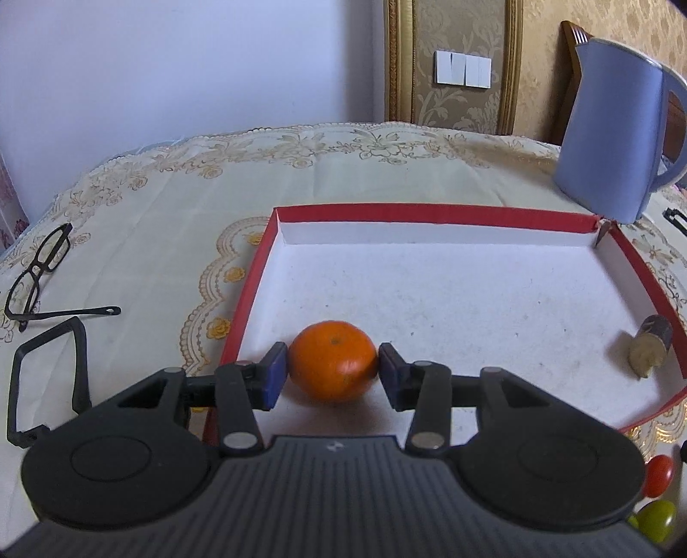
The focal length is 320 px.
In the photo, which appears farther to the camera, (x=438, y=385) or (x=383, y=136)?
(x=383, y=136)

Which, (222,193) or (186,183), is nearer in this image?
(222,193)

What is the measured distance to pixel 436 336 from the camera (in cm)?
18.5

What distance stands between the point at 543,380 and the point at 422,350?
0.263 feet

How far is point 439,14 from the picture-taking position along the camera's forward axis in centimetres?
55.3

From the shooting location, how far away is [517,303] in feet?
0.659

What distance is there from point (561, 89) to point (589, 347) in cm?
104.0

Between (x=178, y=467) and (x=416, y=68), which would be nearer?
(x=178, y=467)

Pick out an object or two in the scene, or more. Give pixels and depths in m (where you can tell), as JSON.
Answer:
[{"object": "orange", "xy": [332, 363], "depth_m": 0.133}, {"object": "red tray", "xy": [429, 215], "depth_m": 0.240}, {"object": "dark fruit chunk", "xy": [648, 350]}]

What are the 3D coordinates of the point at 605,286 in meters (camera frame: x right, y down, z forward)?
(0.235, 0.014, 0.204)

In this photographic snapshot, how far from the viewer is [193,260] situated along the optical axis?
25.4 centimetres

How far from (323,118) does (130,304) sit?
718 millimetres

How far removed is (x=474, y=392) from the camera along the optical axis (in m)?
0.095

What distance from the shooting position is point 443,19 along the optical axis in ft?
1.851

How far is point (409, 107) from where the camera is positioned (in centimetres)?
69.7

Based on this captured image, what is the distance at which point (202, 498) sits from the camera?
0.041 m

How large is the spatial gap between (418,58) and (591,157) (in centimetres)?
52.0

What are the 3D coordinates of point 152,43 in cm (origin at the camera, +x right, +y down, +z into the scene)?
(-45.1, -56.1, 54.4)
